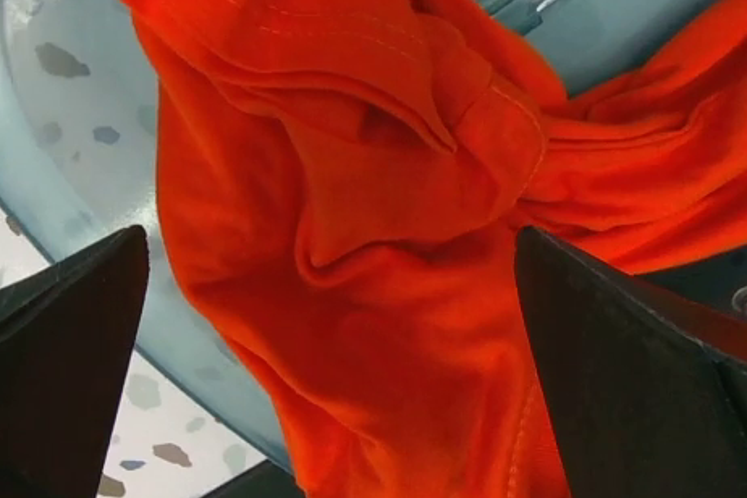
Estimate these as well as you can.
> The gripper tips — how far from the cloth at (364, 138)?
Around 3.7 centimetres to the cloth.
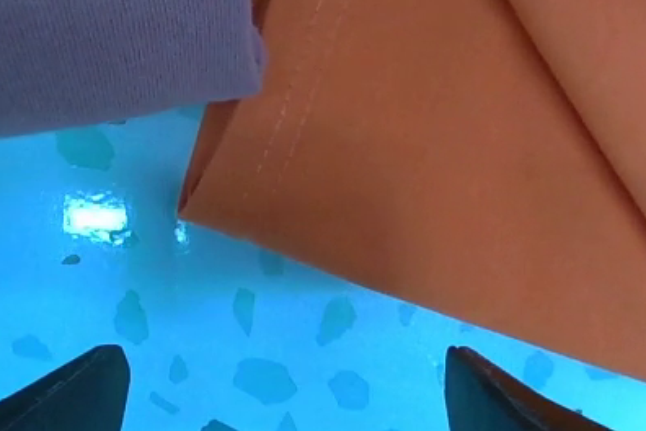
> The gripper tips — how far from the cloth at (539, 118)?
Around 9.3 centimetres to the cloth at (539, 118).
